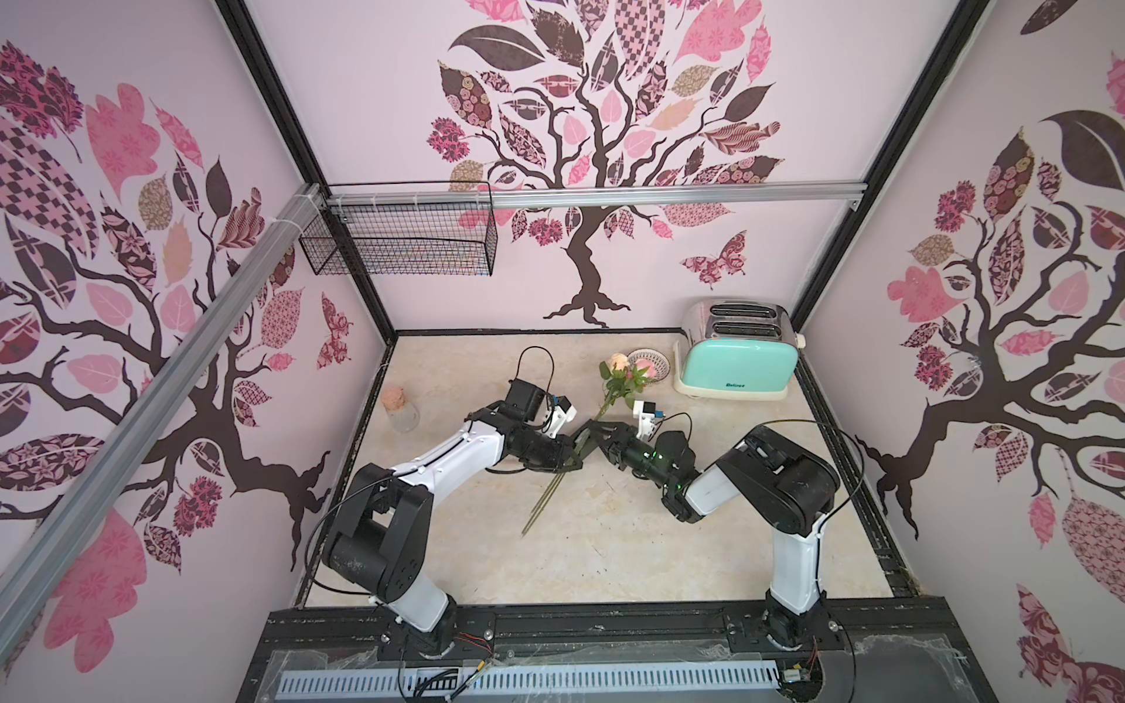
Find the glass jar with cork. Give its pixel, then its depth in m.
(404, 416), 0.988 m
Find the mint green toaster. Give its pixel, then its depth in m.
(728, 357), 1.006 m
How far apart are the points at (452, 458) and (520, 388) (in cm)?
21.5
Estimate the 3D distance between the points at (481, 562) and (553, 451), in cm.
27.5
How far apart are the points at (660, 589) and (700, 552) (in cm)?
11.3
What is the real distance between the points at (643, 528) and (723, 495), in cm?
27.2
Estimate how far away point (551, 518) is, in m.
0.900
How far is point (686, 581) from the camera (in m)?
0.812
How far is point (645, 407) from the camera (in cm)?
88.4
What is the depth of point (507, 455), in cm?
66.7
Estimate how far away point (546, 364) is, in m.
1.159
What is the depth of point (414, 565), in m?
0.481
